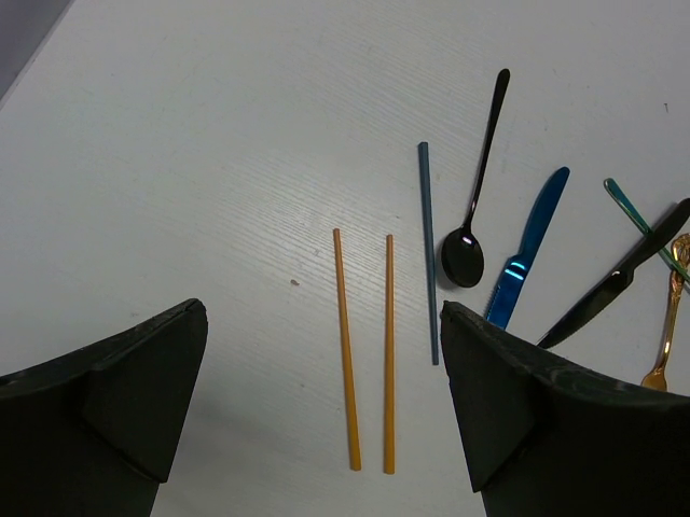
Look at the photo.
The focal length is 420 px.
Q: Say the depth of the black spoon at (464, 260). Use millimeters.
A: ~343 millimeters.
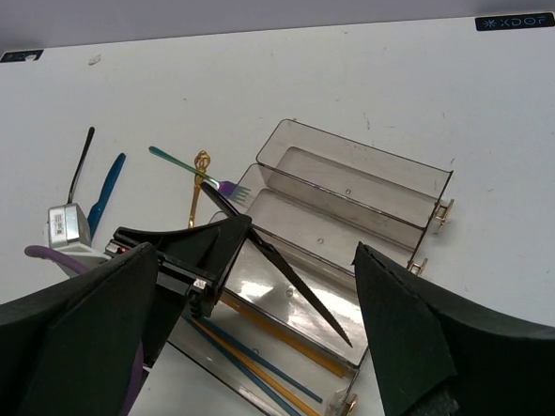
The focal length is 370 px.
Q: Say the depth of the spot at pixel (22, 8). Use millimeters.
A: ~729 millimeters.
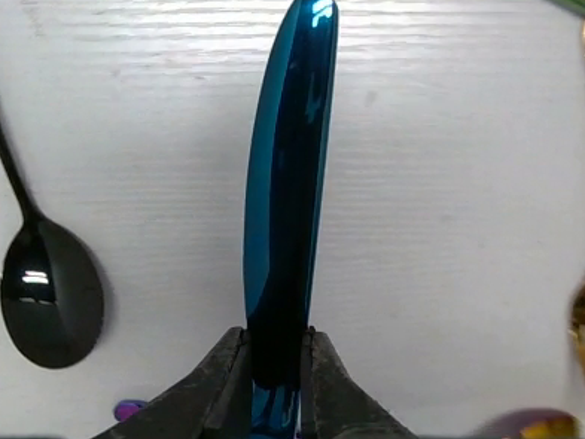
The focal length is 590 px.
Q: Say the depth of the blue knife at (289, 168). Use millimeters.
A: ~128 millimeters.
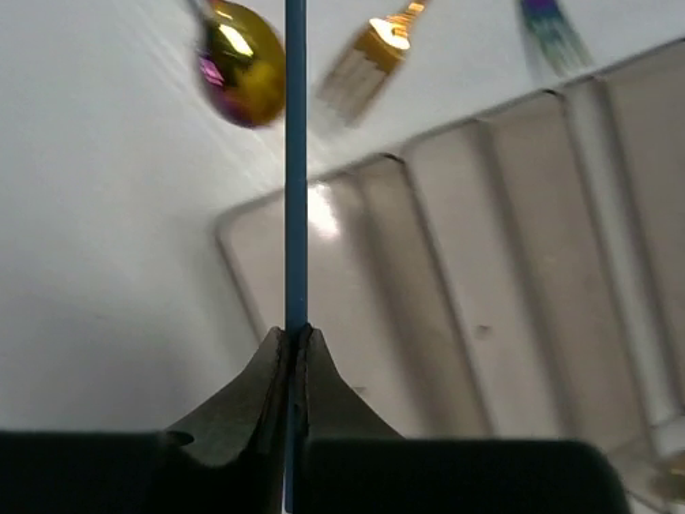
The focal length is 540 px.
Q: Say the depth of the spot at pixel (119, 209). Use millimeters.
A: ~239 millimeters.
